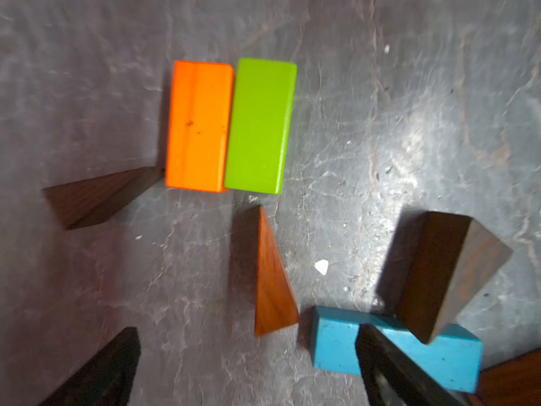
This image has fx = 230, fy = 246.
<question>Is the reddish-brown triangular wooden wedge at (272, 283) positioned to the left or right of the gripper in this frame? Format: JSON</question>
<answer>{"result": "right"}</answer>
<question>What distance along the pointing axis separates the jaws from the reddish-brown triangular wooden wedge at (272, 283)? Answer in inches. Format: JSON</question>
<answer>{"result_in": 1.1}</answer>
